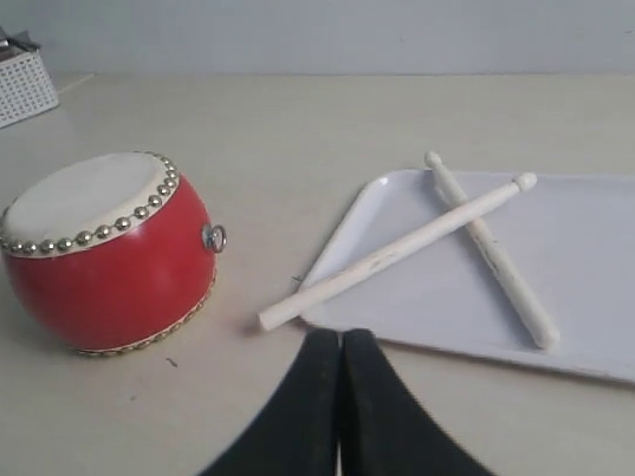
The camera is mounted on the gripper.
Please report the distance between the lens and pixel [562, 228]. Roughly 420 millimetres
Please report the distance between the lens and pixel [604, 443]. Roughly 293 millimetres
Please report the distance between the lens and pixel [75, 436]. Roughly 373 millimetres
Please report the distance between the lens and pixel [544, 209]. Roughly 442 millimetres
